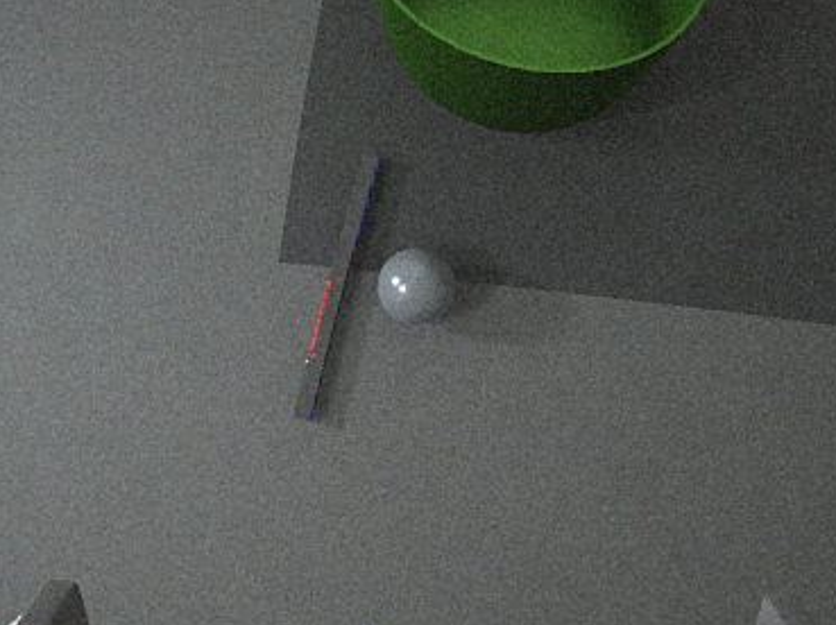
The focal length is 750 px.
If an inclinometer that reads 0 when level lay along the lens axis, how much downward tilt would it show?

82 deg

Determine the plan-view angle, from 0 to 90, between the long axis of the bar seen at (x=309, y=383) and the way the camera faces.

16 deg

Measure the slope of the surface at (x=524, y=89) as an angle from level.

87 deg

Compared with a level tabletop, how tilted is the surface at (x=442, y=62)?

87 deg

